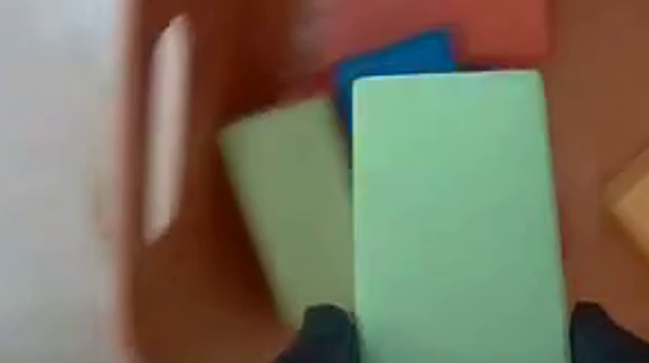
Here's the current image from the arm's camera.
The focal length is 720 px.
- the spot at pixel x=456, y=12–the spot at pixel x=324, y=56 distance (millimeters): 39
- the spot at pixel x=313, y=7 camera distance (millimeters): 206
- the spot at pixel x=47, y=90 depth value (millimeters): 221
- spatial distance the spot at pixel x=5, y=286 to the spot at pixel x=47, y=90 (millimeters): 67
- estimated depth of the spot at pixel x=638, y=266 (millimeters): 223
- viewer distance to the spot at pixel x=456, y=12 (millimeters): 194
